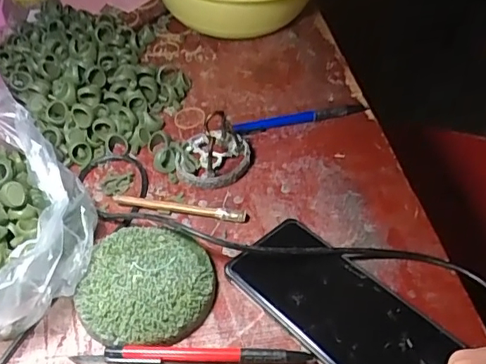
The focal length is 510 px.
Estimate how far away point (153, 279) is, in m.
0.38
